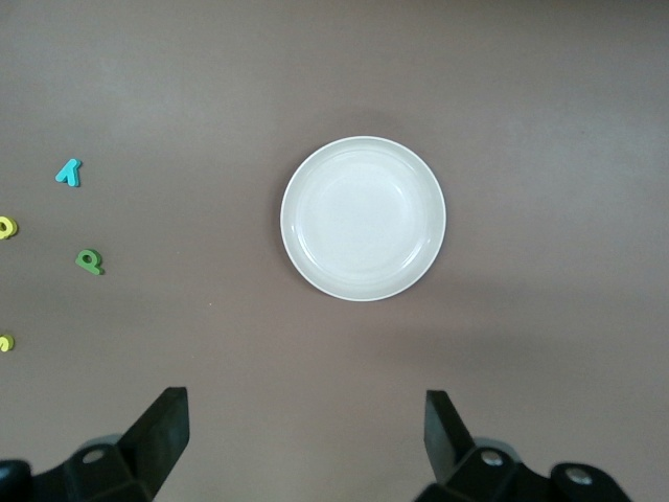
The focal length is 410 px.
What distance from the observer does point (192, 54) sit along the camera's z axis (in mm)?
468

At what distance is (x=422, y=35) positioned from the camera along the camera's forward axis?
471 millimetres

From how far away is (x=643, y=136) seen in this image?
0.499m

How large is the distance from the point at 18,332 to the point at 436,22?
0.652 metres

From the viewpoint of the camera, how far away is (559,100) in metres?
0.488

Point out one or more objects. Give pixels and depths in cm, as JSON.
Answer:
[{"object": "beige plate", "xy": [363, 218], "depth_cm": 50.2}]

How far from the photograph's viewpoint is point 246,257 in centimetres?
51.4

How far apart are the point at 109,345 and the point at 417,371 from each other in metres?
0.412

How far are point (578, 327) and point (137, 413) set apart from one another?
2.000 ft

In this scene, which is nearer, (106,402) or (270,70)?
(270,70)

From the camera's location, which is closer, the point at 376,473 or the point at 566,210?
the point at 566,210

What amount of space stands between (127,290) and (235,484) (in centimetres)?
31.3

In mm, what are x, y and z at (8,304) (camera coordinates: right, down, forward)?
(-423, 67, 516)

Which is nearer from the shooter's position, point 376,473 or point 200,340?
point 200,340

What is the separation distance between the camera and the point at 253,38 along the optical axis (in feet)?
1.533

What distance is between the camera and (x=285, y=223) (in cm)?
48.7

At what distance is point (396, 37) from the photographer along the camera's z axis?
47.1cm

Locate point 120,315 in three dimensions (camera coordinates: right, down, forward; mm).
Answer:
(-282, 81, 523)
